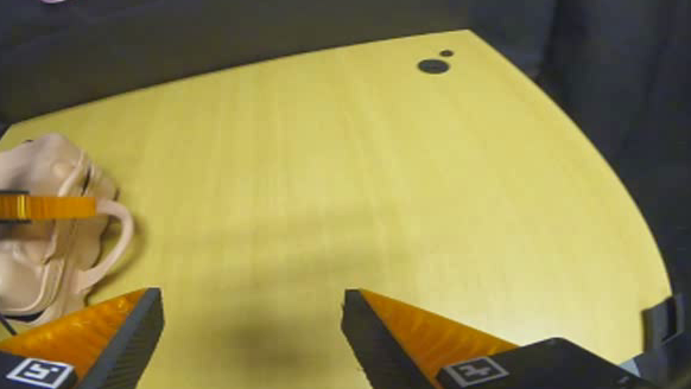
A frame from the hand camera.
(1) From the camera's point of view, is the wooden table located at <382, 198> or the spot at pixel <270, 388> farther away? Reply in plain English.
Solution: Between the wooden table located at <382, 198> and the spot at pixel <270, 388>, the one that lies farther from the camera is the wooden table located at <382, 198>.
